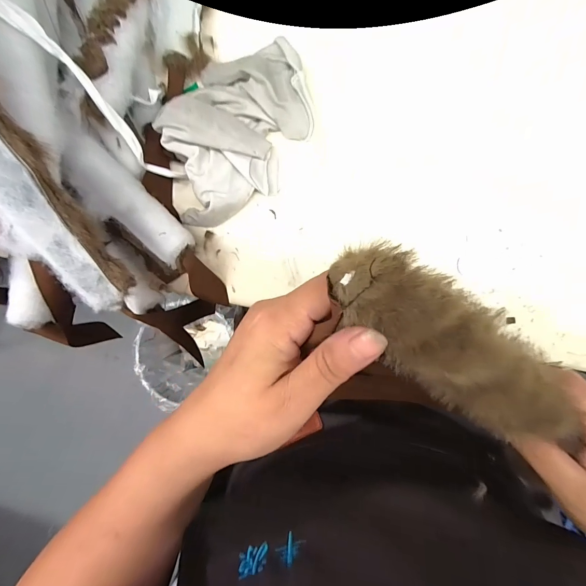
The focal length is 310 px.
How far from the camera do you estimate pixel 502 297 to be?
25.8 centimetres

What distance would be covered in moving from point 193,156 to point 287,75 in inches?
4.11

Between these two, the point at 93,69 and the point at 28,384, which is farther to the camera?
the point at 28,384

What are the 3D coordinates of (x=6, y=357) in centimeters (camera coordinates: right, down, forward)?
(-129.7, 29.4, 142.1)

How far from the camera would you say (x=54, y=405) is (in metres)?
1.642

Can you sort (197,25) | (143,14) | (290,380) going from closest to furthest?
(290,380) → (143,14) → (197,25)

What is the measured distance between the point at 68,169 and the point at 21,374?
5.790 feet

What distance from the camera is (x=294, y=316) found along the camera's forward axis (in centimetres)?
15.7

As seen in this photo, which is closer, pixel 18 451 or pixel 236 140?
pixel 236 140

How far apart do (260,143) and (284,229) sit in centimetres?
7.5

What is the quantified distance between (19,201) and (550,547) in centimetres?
37.5

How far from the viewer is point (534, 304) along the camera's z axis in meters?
0.254

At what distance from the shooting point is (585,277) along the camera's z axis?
0.254m

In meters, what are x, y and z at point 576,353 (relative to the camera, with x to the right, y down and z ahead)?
(0.228, 0.049, 0.251)

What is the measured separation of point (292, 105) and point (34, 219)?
204 mm

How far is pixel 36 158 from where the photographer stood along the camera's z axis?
18.1cm

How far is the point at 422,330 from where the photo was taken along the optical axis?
0.138m

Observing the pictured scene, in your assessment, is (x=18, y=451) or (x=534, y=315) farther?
(x=18, y=451)

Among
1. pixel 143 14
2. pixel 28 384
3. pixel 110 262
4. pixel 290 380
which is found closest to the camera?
pixel 290 380

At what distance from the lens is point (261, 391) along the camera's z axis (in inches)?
5.83

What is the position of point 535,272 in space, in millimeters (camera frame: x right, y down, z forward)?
(198, -16, 254)

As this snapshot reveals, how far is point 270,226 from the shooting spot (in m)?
0.281

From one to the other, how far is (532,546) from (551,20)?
575mm
